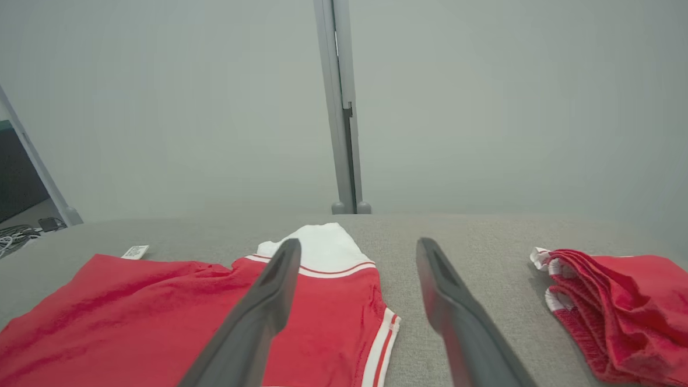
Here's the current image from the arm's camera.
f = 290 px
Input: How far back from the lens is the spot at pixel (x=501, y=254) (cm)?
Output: Estimated at 34 centimeters.
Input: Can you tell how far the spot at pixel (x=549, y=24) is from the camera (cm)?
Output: About 58 centimeters from the camera.
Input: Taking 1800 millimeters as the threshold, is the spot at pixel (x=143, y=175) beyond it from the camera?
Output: Nope
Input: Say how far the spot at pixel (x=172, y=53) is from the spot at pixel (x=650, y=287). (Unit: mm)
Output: Around 950 millimeters, point to point.
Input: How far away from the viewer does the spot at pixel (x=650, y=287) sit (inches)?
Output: The depth is 7 inches.
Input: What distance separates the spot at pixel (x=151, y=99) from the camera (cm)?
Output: It's about 80 centimeters away.
